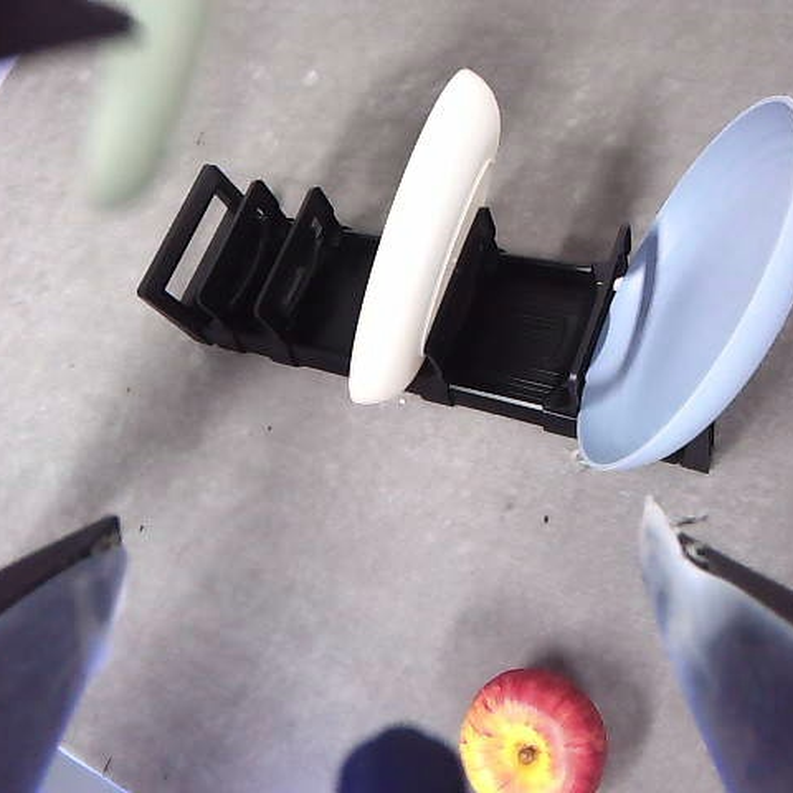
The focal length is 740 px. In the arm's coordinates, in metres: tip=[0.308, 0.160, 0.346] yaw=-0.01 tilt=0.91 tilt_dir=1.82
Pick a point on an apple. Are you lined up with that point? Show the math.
Apple: pixel (534, 734)
Where the gripper would land if it went straight down: (578, 718)
Error right in the image ≈ 0.030 m (measured in the arm's xy plane; from this camera angle, the point appears left of the landing spot)
Error up in the image ≈ -0.037 m
Image right, in the arm's axes = (cos(yaw), sin(yaw)) = (cos(-0.01), sin(-0.01)) = (1.000, -0.010)
Image up, in the arm's axes = (-sin(yaw), cos(yaw)) = (0.010, 1.000)
Move = error right × image right + error up × image up = 0.030 × (1.000, -0.010) + (-0.037) × (0.010, 1.000) = (0.030, -0.037) m
Target = tip + move = (0.308, 0.160) + (0.030, -0.037) = (0.338, 0.123) m
Distance to move = √(0.030² + (-0.037)²) = 0.048 m
Lined up (within 0.02 m)? 0.048 ≥ 0.02, so no
